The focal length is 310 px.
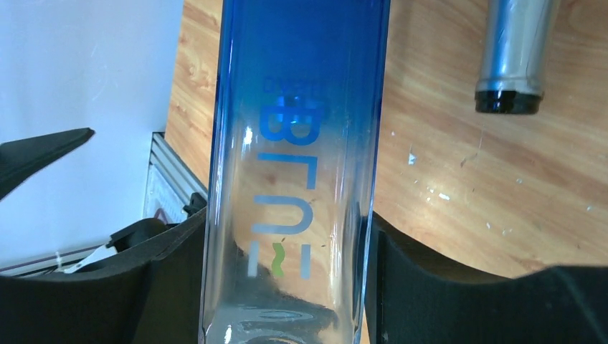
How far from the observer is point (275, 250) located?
9.8cm

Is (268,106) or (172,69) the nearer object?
(268,106)

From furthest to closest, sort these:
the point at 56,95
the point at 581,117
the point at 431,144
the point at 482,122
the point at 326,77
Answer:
the point at 56,95 → the point at 431,144 → the point at 482,122 → the point at 581,117 → the point at 326,77

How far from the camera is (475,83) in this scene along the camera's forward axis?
0.757 ft

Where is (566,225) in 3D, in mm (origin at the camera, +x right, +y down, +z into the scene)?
(175, 36, 201)

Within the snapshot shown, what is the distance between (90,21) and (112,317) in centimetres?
59.8

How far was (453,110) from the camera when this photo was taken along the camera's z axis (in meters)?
0.243

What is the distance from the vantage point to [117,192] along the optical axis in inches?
27.15

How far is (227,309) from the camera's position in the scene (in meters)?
0.097

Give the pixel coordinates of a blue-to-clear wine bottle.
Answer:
[294, 144]

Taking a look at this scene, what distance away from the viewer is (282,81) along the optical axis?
0.317 ft

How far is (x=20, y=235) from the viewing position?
0.601m

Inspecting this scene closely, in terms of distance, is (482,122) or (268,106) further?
(482,122)

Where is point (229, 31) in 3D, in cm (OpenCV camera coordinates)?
(-2.3, -4.4, 9.7)

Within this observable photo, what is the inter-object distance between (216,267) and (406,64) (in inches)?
9.39

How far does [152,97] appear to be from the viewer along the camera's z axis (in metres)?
0.627

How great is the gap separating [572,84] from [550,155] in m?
0.045
